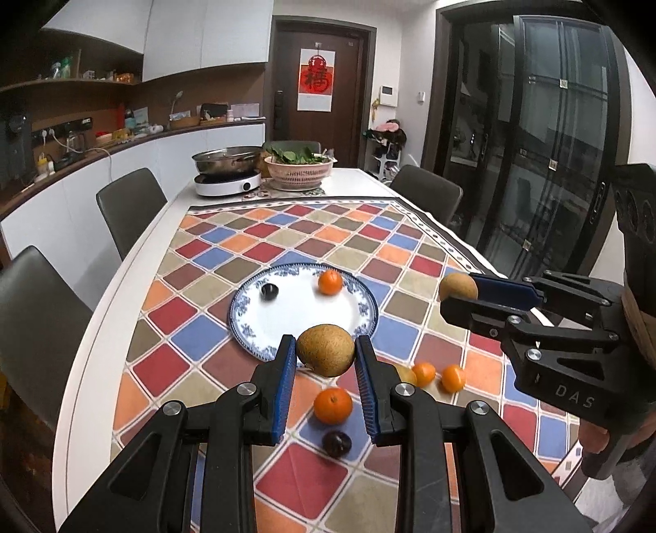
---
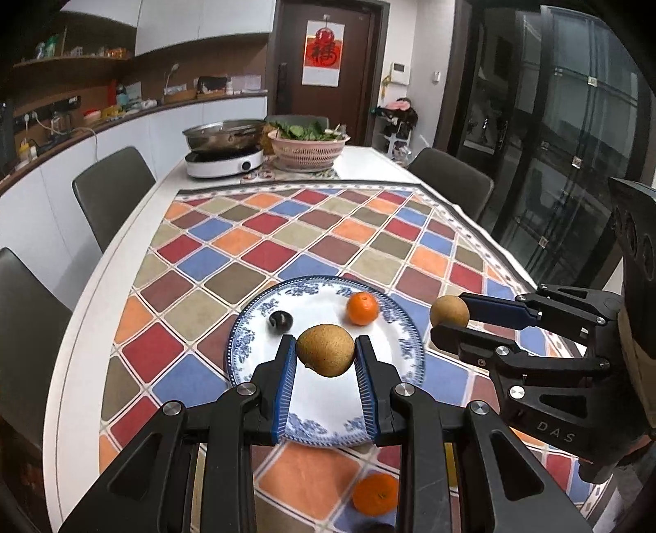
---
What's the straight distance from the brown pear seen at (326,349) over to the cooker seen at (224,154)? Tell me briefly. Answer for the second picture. Best guess: 68.6 cm.
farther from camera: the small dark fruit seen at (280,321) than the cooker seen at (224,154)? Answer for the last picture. No.
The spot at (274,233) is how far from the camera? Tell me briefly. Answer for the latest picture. Looks like 43.6 cm.
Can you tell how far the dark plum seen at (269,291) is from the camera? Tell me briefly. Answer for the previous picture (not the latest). Close to 37.7 cm.
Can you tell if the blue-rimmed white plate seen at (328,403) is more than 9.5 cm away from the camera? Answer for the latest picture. Yes.
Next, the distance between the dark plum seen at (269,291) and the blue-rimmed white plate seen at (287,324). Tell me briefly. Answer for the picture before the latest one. Straight line: 6.1 cm.
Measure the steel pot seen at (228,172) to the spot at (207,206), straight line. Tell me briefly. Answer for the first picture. Roughly 13.7 cm.
